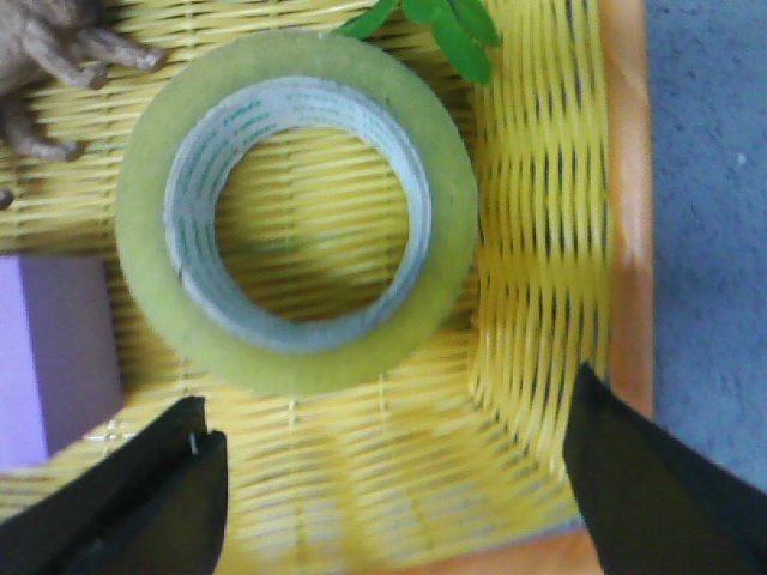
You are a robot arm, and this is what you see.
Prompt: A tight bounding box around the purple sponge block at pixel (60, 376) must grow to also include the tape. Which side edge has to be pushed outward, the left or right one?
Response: Right

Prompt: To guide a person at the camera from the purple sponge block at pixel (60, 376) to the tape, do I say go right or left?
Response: Right

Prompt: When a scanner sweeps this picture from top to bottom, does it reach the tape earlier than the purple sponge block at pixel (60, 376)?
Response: Yes

